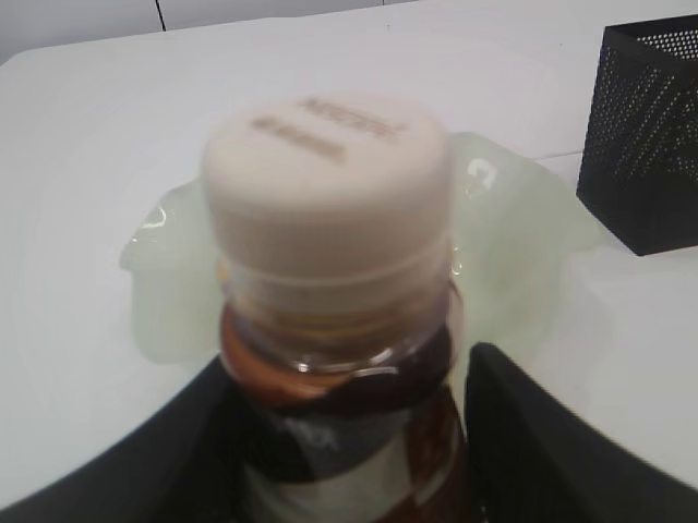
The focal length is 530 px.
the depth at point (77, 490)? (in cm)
6.7

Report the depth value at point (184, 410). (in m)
0.090

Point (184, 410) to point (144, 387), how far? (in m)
0.182

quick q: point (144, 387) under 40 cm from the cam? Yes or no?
Yes.

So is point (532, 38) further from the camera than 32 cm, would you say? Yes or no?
Yes.

